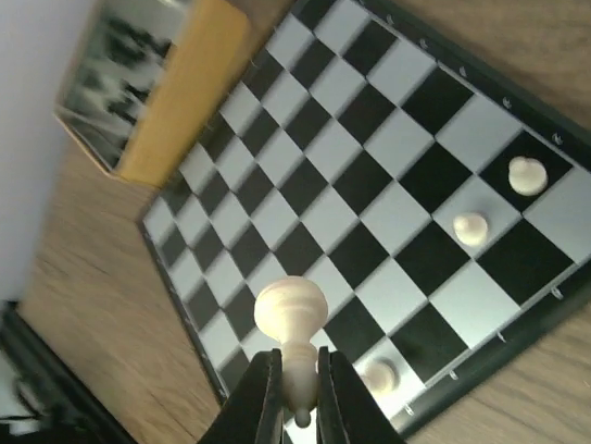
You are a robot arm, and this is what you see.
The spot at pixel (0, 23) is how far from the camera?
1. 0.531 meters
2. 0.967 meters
1. 0.531 meters
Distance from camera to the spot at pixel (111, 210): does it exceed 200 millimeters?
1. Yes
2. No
1. Yes
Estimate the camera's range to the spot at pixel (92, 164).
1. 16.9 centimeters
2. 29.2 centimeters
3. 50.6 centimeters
3. 50.6 centimeters
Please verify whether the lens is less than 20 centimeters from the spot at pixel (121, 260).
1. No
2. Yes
1. No
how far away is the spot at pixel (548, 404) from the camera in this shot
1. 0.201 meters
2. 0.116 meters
1. 0.201 meters
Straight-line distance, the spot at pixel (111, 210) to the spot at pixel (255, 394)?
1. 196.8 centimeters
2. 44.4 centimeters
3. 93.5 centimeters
2. 44.4 centimeters
